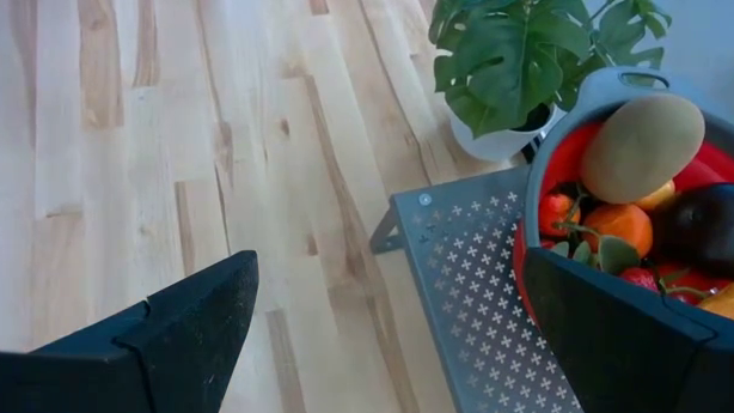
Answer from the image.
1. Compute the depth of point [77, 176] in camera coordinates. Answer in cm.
roughly 39.6 cm
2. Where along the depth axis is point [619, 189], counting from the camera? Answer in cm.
roughly 24.2 cm
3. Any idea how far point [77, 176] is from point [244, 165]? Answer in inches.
roughly 6.6 in
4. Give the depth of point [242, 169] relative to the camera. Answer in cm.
roughly 42.4 cm
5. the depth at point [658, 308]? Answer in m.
roughly 0.070 m
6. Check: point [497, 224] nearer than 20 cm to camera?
nope
